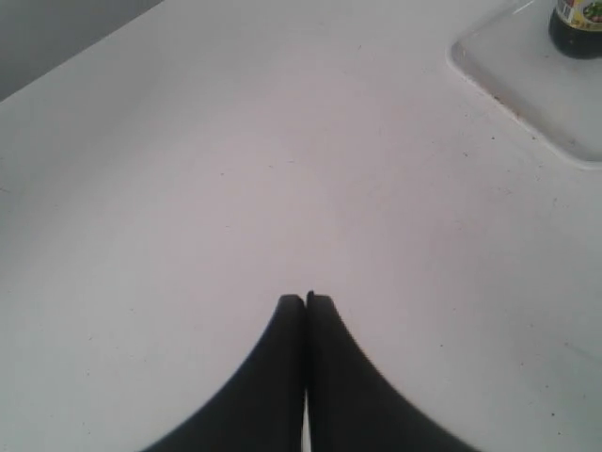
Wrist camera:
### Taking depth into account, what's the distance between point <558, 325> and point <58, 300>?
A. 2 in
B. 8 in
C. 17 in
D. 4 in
C

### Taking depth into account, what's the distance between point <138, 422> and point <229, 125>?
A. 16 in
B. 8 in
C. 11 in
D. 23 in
C

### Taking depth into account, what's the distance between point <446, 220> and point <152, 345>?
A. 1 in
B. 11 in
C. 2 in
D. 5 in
B

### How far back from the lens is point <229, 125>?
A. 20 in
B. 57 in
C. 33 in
A

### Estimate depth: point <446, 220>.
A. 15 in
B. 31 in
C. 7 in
A

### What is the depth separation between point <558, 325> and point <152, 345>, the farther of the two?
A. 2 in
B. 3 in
B

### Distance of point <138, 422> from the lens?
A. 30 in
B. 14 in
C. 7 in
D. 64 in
B

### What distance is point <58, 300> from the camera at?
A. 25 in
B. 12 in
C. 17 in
C

